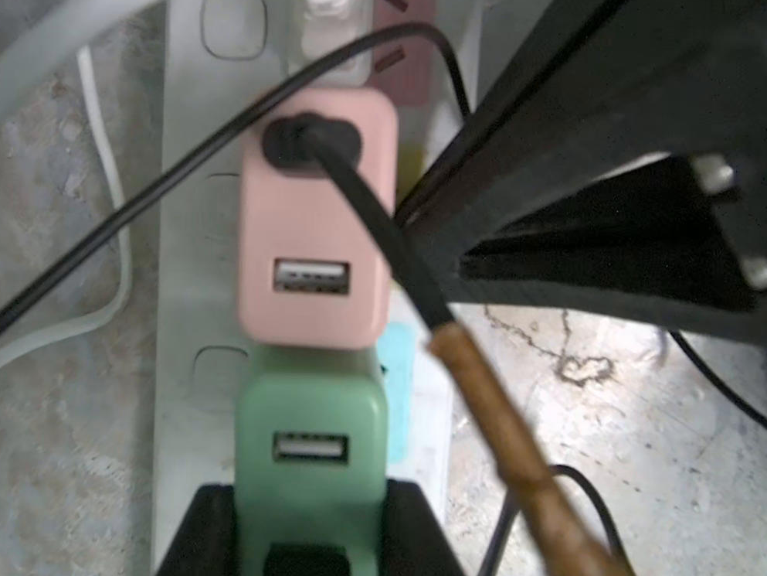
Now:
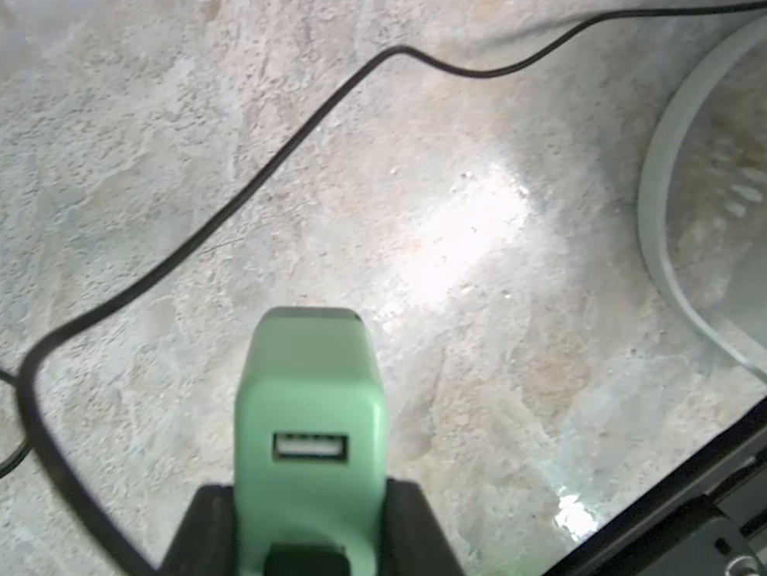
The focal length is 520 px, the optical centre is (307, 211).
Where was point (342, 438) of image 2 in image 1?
moved
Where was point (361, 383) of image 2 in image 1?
moved
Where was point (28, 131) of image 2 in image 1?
out of view
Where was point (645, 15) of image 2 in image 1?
out of view
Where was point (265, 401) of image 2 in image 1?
moved
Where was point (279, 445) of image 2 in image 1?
moved
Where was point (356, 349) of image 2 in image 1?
moved
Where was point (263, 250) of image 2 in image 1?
out of view
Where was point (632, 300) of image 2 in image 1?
out of view
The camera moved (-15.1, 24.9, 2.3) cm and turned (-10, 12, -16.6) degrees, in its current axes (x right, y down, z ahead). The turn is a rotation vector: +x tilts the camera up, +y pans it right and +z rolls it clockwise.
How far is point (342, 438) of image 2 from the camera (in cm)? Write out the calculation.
Match in image 1: it moved, so can't triangulate
Estimated depth ≈ 7.6 cm
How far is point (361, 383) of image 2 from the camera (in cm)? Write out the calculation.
Match in image 1: it moved, so can't triangulate
Estimated depth ≈ 7.5 cm
